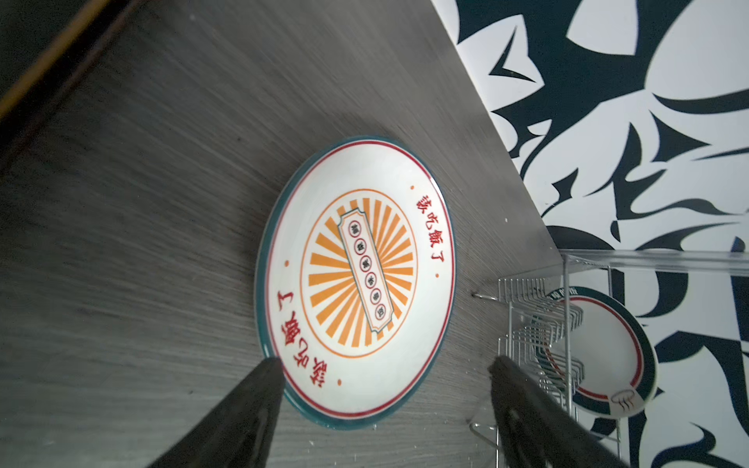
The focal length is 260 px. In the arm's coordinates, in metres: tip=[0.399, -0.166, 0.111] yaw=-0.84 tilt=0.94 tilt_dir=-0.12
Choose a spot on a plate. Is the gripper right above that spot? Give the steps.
Plate: at (355, 275)
Going straight down, the gripper lands at: (280, 330)
Offset right in the image ≈ 0.066 m
Offset up in the image ≈ 0.024 m
Image right, in the arm's axes = (cos(yaw), sin(yaw)) = (cos(-0.84), sin(-0.84)) = (0.667, -0.745)
Image up, in the arm's axes = (-sin(yaw), cos(yaw)) = (0.745, 0.667)
Move = offset right × image right + offset up × image up = 0.066 × (0.667, -0.745) + 0.024 × (0.745, 0.667) = (0.062, -0.033) m
Target = tip + move = (0.399, -0.166) + (0.062, -0.033) = (0.461, -0.199) m
Distance to move = √(0.062² + (-0.033)²) = 0.070 m
Lined up (within 0.02 m)? 0.070 ≥ 0.02, so no
